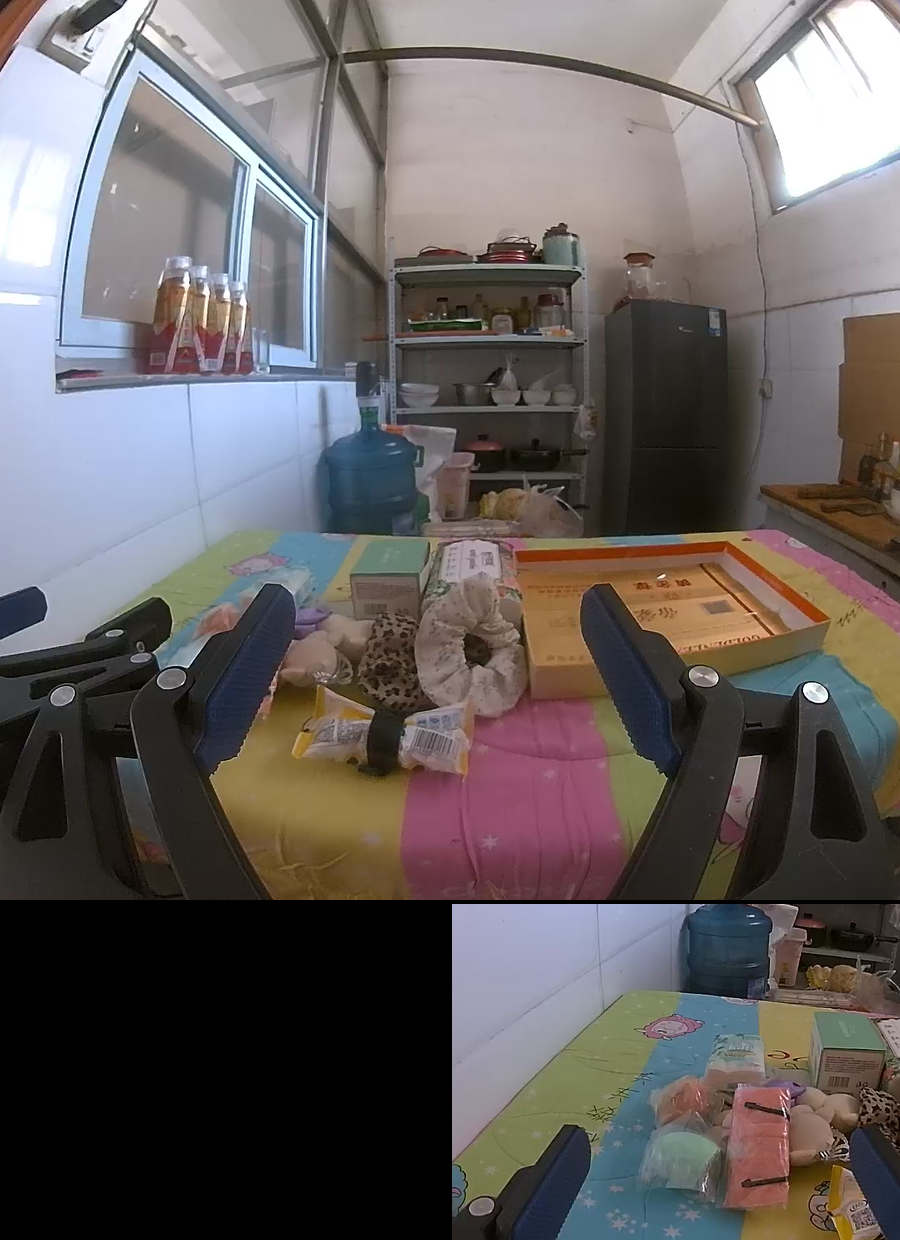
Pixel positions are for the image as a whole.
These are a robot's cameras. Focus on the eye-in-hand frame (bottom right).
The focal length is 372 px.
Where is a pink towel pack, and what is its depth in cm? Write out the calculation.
Position in the image: (757, 1152)
Endpoints: (727, 1146), (789, 1149)
Size in the image = √((789 - 727)² + (1149 - 1146)²) = 62 px
Physical size ≈ 4.5 cm
Distance from the camera = focal length × physical size / size in the image = 372 × 4.5 / 62 = 27.0 cm
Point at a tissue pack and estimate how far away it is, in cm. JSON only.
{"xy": [737, 1057], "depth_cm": 34.1}
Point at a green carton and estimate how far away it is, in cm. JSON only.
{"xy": [847, 1054], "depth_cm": 33.5}
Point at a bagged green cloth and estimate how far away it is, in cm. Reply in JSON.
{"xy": [679, 1158], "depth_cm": 24.5}
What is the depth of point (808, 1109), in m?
0.302
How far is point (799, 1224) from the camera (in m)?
0.230
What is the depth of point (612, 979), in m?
0.611
